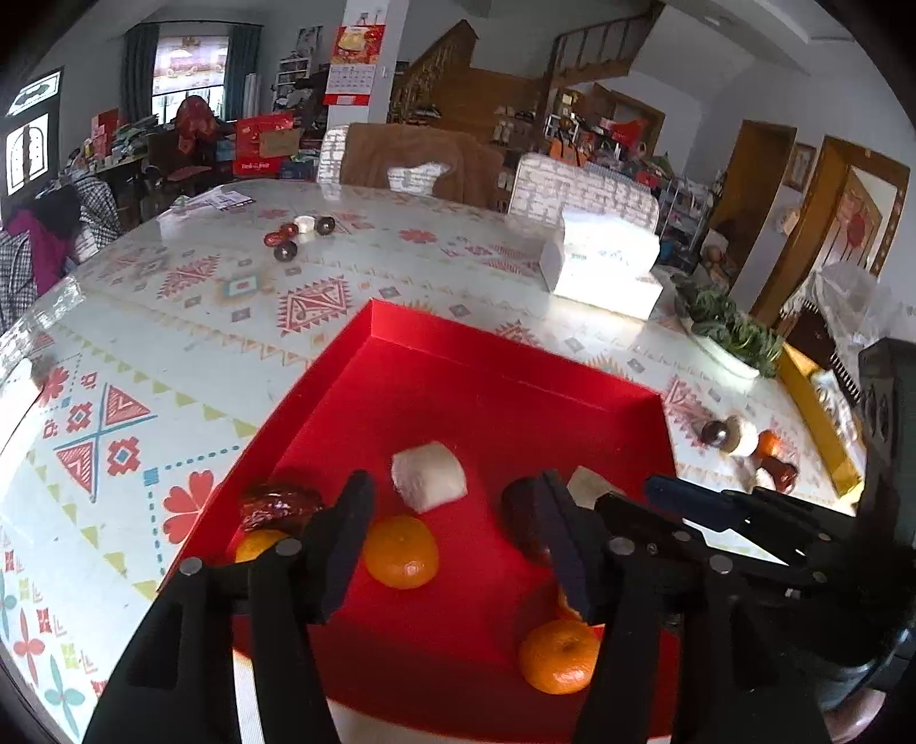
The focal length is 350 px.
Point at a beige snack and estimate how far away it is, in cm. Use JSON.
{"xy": [427, 476], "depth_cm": 16.0}
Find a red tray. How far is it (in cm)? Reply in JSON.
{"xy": [427, 657], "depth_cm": 12.2}
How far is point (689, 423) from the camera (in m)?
0.28
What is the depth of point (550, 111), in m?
2.08
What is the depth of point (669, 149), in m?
3.16
